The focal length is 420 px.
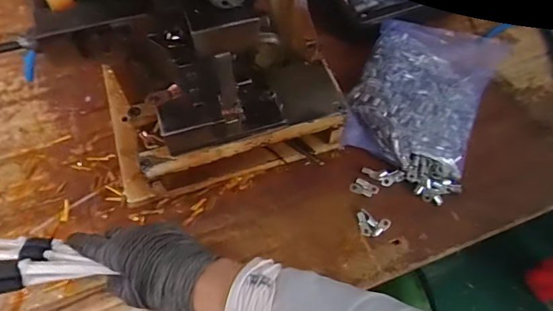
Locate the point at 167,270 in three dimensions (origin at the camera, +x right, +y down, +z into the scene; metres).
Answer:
(-0.096, 0.102, 0.375)

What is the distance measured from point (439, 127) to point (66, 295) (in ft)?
1.57

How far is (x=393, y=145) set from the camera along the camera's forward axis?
1.730ft

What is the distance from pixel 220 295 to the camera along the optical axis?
374 mm

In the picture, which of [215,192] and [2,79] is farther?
[2,79]

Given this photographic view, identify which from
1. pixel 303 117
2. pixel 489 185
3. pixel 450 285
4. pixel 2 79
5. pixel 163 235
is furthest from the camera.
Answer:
pixel 450 285

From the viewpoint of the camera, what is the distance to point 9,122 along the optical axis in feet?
1.88

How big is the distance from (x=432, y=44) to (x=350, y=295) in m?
0.39

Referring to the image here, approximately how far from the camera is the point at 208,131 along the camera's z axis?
0.44m

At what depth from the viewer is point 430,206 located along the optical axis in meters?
0.51

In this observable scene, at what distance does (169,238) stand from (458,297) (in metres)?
1.04

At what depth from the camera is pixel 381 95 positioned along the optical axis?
0.55 metres

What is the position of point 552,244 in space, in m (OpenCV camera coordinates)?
(0.673, 0.217, 1.033)

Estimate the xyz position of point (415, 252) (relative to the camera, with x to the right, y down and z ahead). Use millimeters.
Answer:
(158, 110, 482)

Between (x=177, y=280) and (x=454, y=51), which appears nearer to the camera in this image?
(x=177, y=280)

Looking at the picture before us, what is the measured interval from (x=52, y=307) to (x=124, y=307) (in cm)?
7.8

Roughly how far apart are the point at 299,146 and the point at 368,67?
0.16 metres

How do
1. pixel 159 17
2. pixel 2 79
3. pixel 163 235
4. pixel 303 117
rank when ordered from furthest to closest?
pixel 2 79, pixel 303 117, pixel 163 235, pixel 159 17

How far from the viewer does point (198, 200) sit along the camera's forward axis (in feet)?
1.70

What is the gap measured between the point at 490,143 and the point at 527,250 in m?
0.72

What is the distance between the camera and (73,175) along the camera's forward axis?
1.749 feet

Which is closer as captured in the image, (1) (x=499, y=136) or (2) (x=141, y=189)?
(2) (x=141, y=189)

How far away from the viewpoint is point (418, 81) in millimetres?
559
